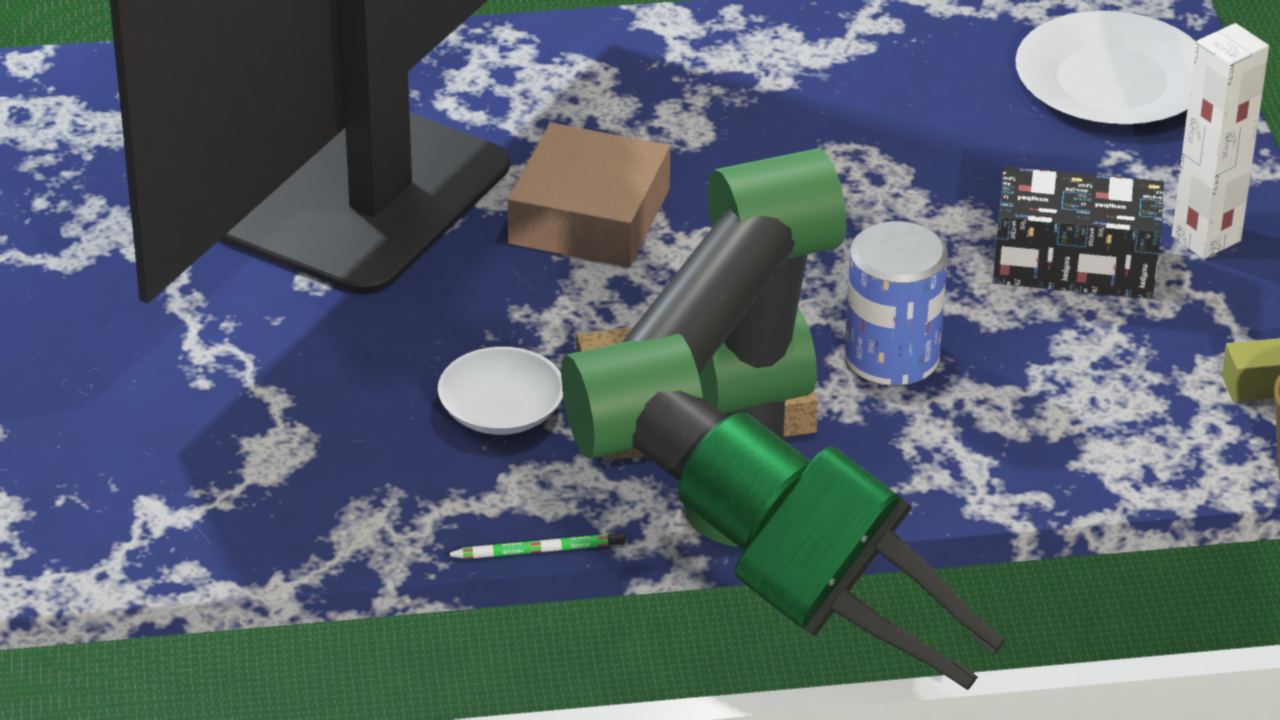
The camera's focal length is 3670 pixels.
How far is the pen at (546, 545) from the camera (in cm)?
269.1
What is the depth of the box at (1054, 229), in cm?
285.4
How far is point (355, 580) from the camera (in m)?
2.662
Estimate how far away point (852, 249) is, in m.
2.794
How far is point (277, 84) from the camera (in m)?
2.825
